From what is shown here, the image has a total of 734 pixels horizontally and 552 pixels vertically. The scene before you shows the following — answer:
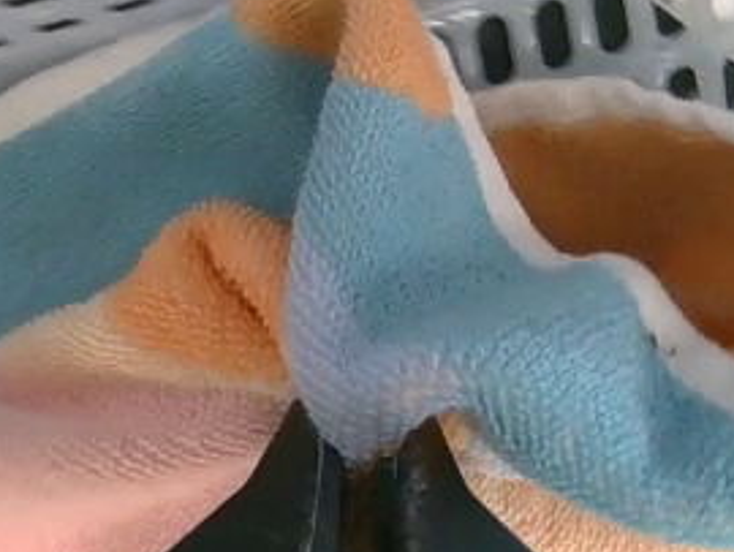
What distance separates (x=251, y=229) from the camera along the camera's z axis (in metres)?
0.15

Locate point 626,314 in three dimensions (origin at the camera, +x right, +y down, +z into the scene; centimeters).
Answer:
(3.1, 0.5, 12.8)

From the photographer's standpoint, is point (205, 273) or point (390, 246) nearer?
point (390, 246)

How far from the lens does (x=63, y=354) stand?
0.506ft

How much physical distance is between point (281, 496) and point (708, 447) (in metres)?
0.06

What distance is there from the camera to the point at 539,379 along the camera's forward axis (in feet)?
0.40

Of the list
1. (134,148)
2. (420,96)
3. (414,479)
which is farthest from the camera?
(134,148)

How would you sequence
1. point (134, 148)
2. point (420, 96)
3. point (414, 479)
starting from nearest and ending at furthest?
point (414, 479) < point (420, 96) < point (134, 148)

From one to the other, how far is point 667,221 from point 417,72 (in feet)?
0.15

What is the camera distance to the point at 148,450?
0.478 ft

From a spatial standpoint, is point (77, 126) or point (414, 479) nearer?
point (414, 479)

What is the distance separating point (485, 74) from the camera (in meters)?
0.18

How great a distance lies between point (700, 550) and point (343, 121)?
0.236 feet

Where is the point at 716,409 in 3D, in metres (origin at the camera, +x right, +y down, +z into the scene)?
(0.043, 0.017, 0.131)

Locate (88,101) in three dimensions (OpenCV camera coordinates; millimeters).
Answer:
(-41, -25, 157)

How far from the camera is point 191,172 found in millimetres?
156

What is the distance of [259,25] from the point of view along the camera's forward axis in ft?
0.49

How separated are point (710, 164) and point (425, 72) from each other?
0.04 m

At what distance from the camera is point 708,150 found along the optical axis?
151 millimetres

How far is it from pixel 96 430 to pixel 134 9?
0.06 meters

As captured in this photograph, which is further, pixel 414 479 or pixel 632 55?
pixel 632 55

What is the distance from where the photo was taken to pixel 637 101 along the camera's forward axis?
0.16 meters

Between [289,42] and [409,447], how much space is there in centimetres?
6.1
